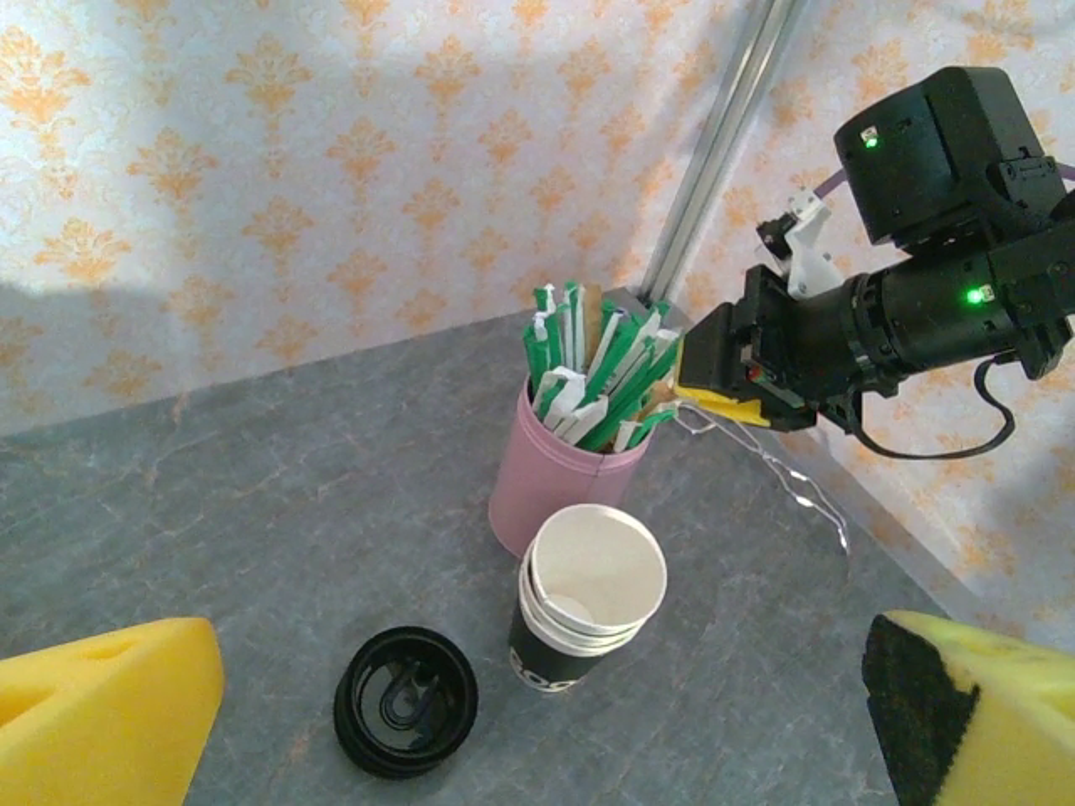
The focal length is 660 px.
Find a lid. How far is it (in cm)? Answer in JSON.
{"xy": [405, 709], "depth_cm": 43.8}
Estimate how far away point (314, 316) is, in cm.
64.0
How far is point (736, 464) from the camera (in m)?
0.702
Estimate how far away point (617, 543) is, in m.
0.441
